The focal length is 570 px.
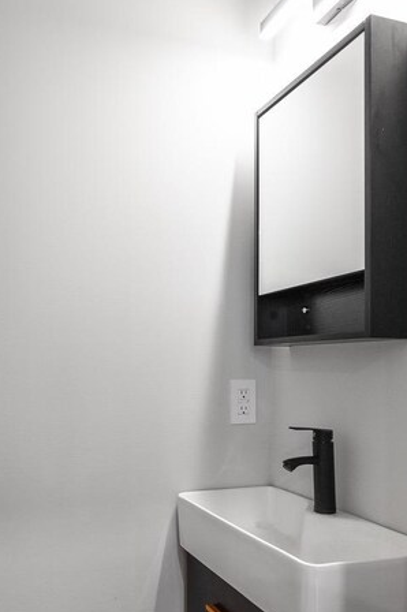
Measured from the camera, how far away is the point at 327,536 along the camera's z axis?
3.77 ft

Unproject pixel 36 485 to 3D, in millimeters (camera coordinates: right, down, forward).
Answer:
(-397, 428, 1273)

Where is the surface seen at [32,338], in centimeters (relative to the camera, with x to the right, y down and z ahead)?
(-41, 8, 131)

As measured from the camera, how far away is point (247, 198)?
1628 mm

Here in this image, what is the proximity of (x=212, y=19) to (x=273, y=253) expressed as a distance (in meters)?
0.64

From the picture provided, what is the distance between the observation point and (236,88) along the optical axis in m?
1.64

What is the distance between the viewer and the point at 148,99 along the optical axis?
150cm

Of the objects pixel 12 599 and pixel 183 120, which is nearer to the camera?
pixel 12 599

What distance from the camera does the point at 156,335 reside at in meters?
1.45

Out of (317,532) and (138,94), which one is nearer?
(317,532)

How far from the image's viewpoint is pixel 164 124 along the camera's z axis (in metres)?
1.52

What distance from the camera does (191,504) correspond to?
1.35 meters

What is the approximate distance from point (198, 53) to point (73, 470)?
111 cm

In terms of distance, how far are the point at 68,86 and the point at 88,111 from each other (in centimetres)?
7

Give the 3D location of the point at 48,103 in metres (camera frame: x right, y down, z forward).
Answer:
(-0.37, -0.47, 1.39)

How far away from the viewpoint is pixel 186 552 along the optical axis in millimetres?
1416

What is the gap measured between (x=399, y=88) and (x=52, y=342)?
0.87 m

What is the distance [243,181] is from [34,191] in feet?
1.88

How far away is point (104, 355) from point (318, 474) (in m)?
0.57

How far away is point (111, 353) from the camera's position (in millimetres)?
1391

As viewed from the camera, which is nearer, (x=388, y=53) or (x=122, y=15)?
(x=388, y=53)
